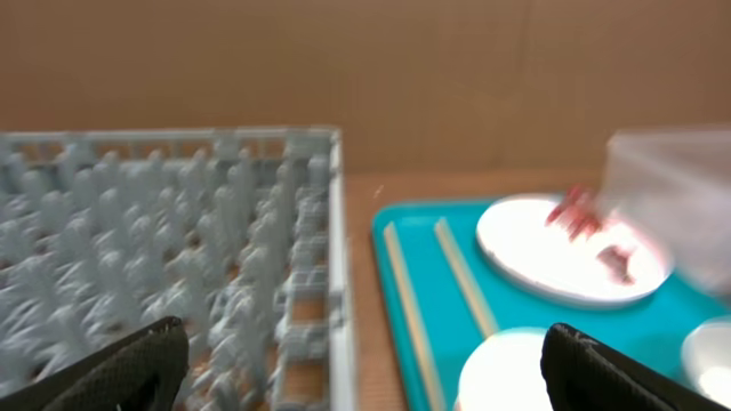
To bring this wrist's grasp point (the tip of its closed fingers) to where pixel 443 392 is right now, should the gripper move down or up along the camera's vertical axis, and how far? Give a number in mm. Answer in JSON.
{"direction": "down", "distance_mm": 102}

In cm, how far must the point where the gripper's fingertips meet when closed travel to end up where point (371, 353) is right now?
22.5

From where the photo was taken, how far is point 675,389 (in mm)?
62

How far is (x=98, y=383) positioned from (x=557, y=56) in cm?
67.4

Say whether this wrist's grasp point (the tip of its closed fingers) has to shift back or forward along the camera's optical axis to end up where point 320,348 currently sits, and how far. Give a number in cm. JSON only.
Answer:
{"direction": "forward", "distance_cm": 19.3}

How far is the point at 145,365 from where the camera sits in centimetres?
7.8

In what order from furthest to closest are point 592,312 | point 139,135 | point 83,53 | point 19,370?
point 83,53 → point 139,135 → point 592,312 → point 19,370

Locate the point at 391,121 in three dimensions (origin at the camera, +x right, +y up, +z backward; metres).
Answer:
(0.040, 0.137, -0.596)

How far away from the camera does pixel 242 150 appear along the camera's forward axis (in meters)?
0.49

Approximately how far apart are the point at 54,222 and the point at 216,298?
0.24 meters

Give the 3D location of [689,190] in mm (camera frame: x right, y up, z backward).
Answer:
(326, 17, -370)

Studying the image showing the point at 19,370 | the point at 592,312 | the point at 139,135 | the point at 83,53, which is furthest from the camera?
the point at 83,53

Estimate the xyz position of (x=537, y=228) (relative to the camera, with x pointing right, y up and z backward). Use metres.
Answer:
(0.212, -0.027, -0.459)

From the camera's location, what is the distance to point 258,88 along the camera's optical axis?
55.2cm

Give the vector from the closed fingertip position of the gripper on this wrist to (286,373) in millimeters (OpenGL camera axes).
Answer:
(-59, -90, -179)

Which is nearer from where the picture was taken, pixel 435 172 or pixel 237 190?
pixel 237 190

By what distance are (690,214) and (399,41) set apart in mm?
411

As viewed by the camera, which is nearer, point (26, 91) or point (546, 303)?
point (546, 303)

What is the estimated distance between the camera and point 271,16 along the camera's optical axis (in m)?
0.51

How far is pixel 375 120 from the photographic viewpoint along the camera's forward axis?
59.2 cm

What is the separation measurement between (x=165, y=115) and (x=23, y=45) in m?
0.19

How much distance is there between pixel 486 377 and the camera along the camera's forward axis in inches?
9.20

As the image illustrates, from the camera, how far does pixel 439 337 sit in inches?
12.43

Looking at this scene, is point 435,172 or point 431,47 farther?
point 435,172

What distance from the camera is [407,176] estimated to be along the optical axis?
0.62m

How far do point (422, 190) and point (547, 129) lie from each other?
25.8 cm

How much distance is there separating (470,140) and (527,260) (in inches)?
11.19
